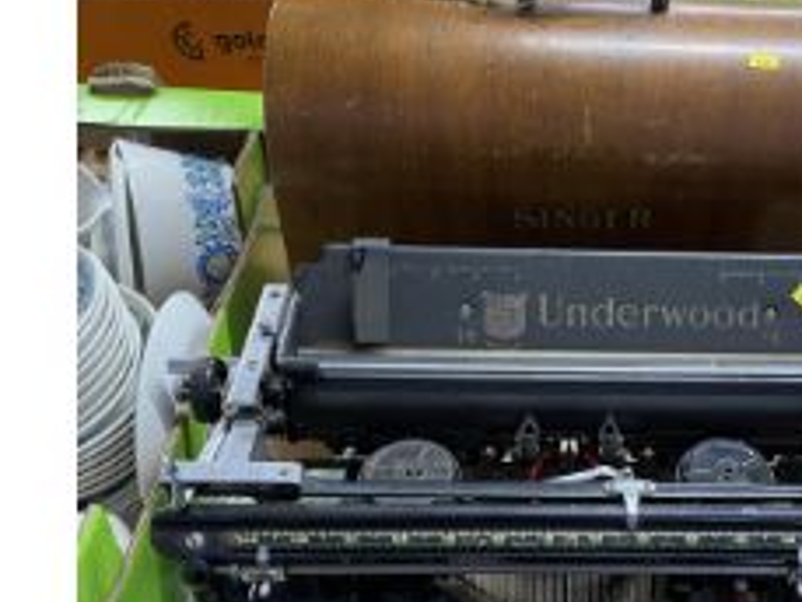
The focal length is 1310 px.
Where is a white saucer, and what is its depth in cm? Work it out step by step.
Location: (159, 383)
Endpoints: (141, 495), (183, 292)
Span in pixels = sqrt((183 - 141)**2 + (495 - 292)**2) = 207 px
True span ~ 13.9 cm
Depth = focal length * true span / span in pixels = 1310 * 13.9 / 207 = 88.0 cm
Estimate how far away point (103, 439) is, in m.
0.84
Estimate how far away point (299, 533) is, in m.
0.66
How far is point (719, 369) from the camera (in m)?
0.76
